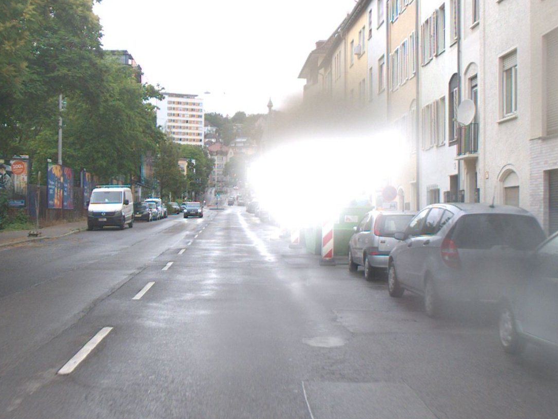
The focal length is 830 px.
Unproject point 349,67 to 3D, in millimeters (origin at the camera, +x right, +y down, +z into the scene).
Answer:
(4589, -8743, 53856)

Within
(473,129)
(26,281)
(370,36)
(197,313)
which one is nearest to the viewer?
(197,313)

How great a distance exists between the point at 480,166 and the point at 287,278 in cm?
1098

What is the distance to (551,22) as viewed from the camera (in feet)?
65.1

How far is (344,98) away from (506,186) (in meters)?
31.7

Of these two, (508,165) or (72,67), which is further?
(72,67)

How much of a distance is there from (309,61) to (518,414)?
72005 millimetres

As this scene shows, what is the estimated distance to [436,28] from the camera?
105 ft

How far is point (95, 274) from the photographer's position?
17.0m

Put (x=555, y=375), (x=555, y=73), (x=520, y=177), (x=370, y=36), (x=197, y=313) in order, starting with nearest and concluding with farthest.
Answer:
(x=555, y=375)
(x=197, y=313)
(x=555, y=73)
(x=520, y=177)
(x=370, y=36)

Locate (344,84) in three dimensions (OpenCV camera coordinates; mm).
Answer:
(4310, -7891, 55160)

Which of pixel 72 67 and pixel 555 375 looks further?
pixel 72 67

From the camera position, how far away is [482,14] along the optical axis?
83.8 feet

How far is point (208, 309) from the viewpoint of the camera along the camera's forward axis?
473 inches

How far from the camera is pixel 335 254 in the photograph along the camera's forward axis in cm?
2158

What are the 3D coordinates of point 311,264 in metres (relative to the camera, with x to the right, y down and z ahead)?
(0.83, 1.36, 21.49)

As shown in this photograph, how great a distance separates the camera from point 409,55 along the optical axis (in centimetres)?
3683

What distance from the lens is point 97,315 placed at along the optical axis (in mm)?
11248

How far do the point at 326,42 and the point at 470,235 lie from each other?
203ft

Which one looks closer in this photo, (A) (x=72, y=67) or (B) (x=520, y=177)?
(B) (x=520, y=177)

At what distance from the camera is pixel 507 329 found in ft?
30.3

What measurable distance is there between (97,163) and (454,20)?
131 ft

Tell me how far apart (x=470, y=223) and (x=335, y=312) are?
229 cm
